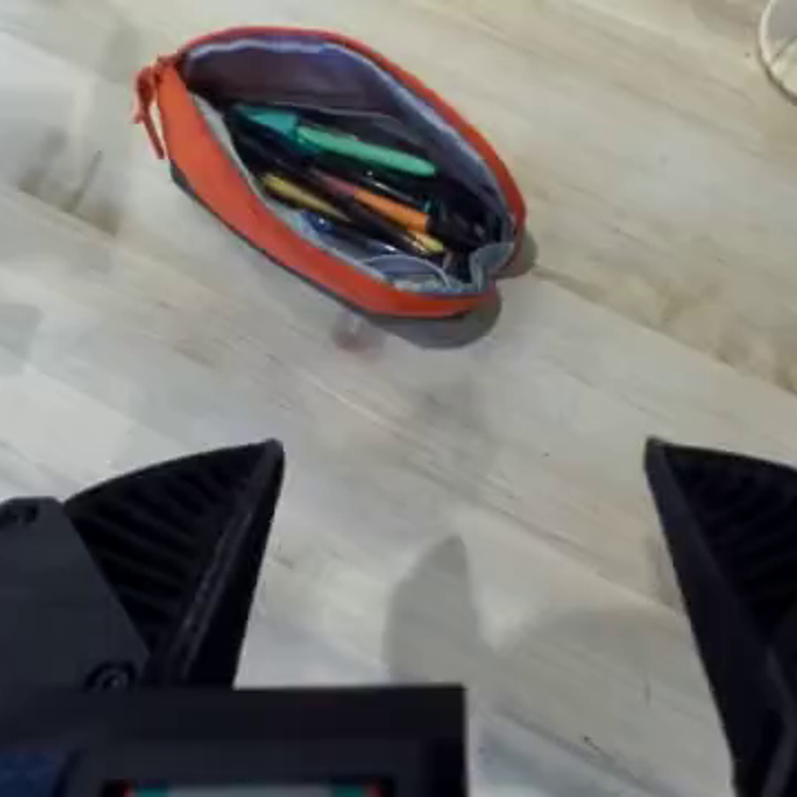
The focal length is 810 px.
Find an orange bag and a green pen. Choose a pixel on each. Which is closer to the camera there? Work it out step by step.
Orange bag: pixel (313, 69), depth ≈ 42.9 cm
Green pen: pixel (317, 140), depth ≈ 47.3 cm
Compare the depths: 42.9 < 47.3
Closer: orange bag
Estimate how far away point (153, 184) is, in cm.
50.6
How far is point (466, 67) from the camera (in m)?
0.52
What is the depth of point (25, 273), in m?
0.50
